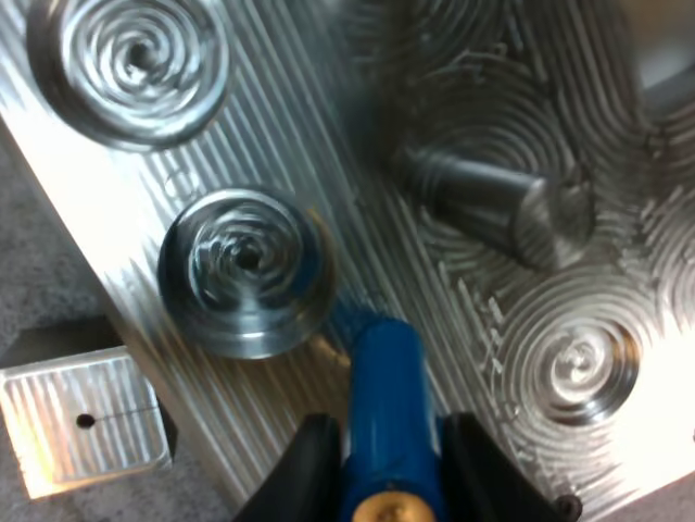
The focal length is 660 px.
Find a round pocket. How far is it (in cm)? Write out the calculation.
Position in the image: (244, 273)
Endpoints: (158, 274), (332, 274)
Size in pixels = 332 - 158 = 174 px
Actual size: about 4.0 cm
Depth = focal length * actual size / size in pixels = 660 * 4.0 / 174 = 15.2 cm
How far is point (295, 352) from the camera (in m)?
0.16
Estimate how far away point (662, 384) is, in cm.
18.3
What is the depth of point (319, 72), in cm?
14.6
